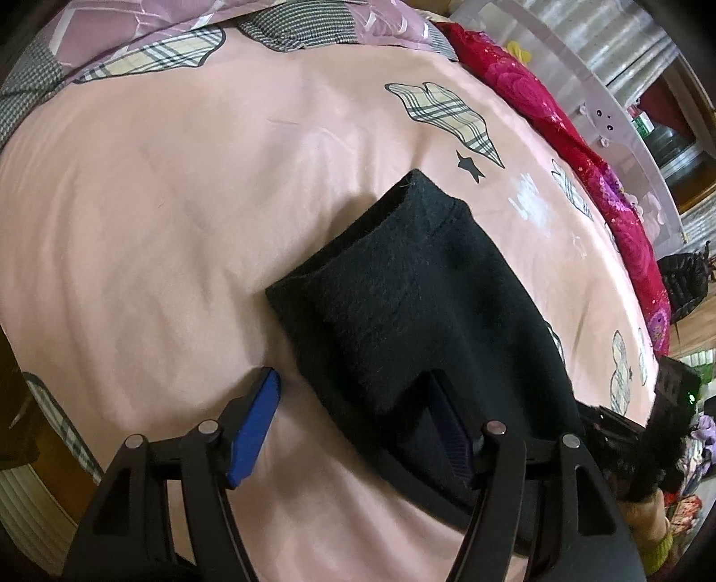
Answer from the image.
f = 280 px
Operator: distance from camera to the black pants at (421, 304)? In cm, please.
Robot: The camera is 13.4 cm from the black pants at (421, 304).
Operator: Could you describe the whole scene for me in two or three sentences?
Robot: A black piece of clothing lies on a bed covered with a pale pink sheet that has plaid shapes printed on it, and dark gripper fingers, one with a blue pad, reach in from the bottom. At the right, a second dark device is at the end of the garment, with part of a hand below it. A bright red patterned fabric runs along the far edge of the bed, beside a translucent plastic container and some clutter.
Operator: Compared with the point at (432, 249), is the point at (210, 333) closer to the camera? True or false?
Robot: true
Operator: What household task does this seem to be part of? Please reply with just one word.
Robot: Folding
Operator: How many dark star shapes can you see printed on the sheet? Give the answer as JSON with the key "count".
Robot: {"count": 1}
Operator: Tell me if the pink bedsheet at (179, 215) is nearer to the camera than 5.5 cm. True or false?
Robot: false
